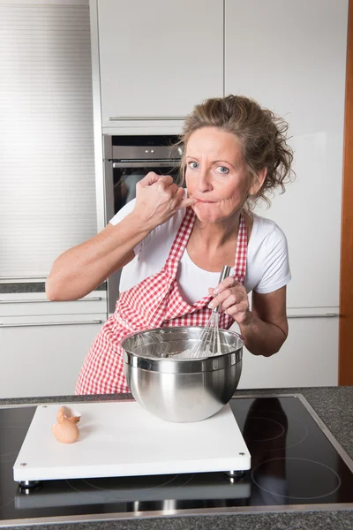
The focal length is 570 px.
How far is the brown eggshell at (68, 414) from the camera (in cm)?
95.7
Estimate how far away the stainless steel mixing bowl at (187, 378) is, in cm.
92.4
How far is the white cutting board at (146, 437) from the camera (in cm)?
88.4
